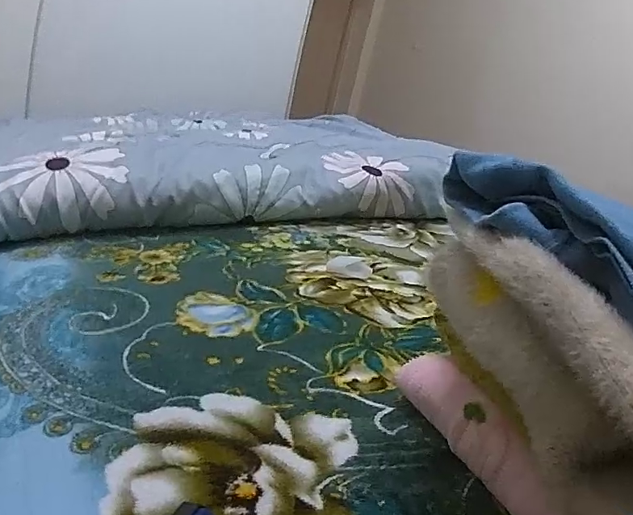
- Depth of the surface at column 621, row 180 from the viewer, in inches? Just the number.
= 72
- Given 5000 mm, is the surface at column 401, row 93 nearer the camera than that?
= Yes.
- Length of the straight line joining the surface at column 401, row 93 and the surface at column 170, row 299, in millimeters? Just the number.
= 3116
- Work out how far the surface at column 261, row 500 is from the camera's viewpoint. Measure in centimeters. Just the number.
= 24
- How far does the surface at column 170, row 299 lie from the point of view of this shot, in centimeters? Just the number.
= 46
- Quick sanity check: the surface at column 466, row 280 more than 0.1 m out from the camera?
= Yes.
